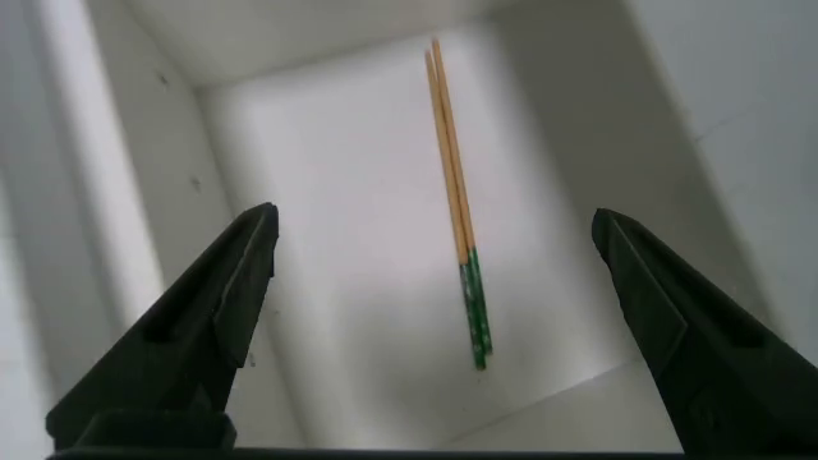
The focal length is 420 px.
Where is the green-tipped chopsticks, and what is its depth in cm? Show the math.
Location: (455, 217)
Opposite edges: (432, 41), (485, 367)
Apparent span = sqrt((485 - 432)^2 + (367 - 41)^2) = 330 px
Physical span: about 24.7 cm
Distance from the camera = focal length * physical span / apparent span = 420 * 24.7 / 330 = 31.4 cm
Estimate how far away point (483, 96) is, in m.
0.331
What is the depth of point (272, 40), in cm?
27.1
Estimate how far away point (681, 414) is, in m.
0.085
